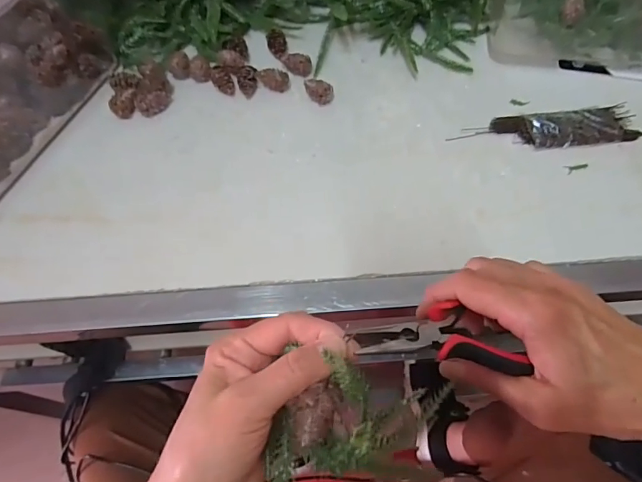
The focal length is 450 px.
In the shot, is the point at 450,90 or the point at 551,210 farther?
the point at 450,90

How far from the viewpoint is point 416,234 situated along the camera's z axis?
1.374ft

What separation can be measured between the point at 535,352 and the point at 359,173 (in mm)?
264

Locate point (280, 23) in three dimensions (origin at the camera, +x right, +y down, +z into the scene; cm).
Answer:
(-4.8, -25.8, 53.0)

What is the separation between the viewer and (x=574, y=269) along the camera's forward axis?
0.403 m

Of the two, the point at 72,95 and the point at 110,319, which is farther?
the point at 72,95

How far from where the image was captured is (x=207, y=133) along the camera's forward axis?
1.559 feet

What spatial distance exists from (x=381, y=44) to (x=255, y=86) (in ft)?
0.524

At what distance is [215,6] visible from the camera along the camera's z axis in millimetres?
497

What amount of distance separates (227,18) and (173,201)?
8.92 inches

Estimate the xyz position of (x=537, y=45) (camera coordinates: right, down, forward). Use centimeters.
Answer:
(25.3, -22.8, 51.9)

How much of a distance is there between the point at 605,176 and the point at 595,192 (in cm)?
2.2

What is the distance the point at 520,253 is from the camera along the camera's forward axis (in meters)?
0.410

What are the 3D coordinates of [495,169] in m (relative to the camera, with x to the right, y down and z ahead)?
(0.174, -0.072, 0.446)

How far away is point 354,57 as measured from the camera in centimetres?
51.9

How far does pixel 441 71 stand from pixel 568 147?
160mm

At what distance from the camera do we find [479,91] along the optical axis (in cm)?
49.4

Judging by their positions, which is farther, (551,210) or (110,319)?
(551,210)

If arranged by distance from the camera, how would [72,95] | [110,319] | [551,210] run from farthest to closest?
[72,95] → [551,210] → [110,319]

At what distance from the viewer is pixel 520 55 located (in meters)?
0.515

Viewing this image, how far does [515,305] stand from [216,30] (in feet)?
1.401

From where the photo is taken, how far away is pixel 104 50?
505 mm

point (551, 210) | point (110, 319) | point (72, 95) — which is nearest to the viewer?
point (110, 319)
